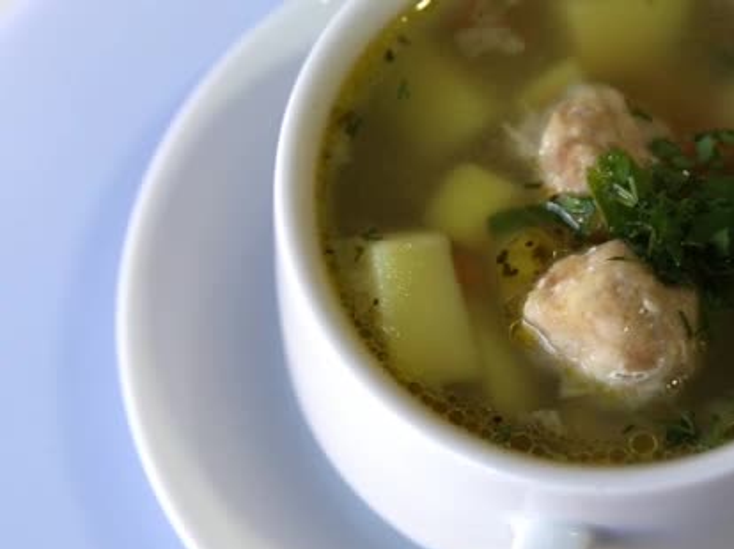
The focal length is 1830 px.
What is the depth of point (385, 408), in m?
0.266
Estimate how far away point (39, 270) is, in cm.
32.5
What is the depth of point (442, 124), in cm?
31.5
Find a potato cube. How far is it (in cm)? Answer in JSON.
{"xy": [422, 309], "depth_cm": 29.0}
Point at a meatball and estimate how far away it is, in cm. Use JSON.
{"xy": [616, 323], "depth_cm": 28.2}
